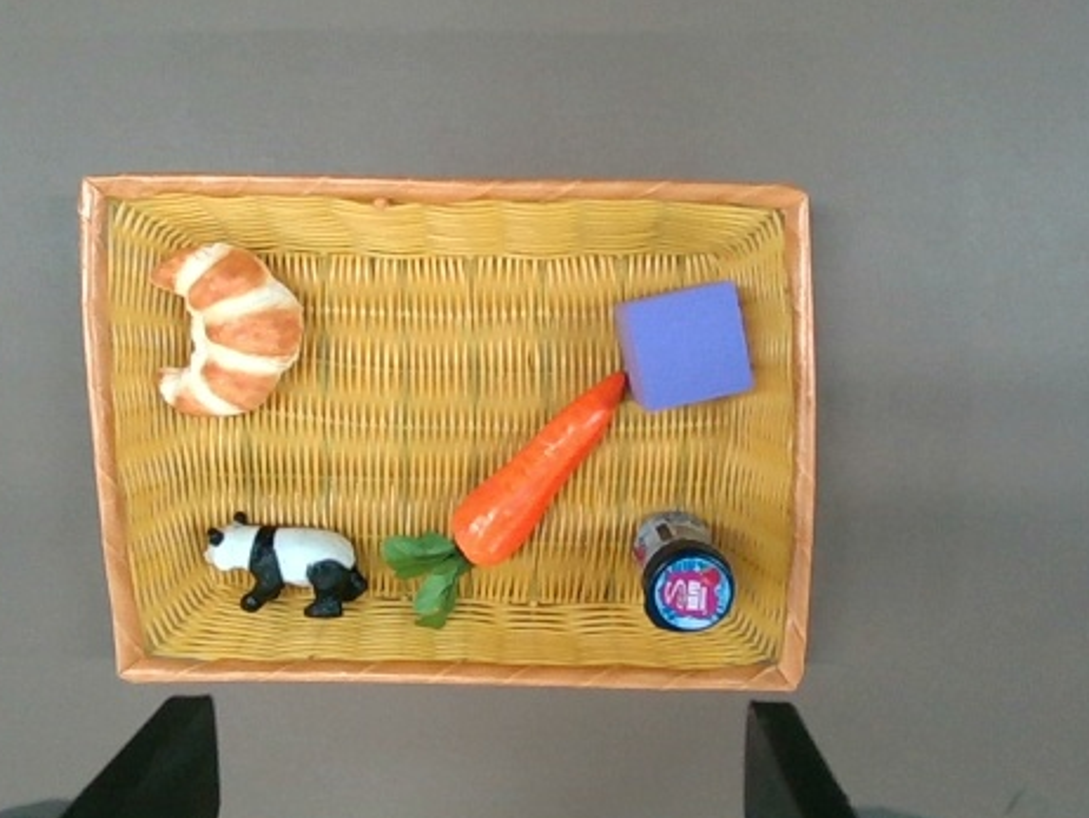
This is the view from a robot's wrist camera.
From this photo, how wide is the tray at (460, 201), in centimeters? 27.9 centimeters
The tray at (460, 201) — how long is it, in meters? 0.399 meters
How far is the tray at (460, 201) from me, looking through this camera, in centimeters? 49.6 centimeters
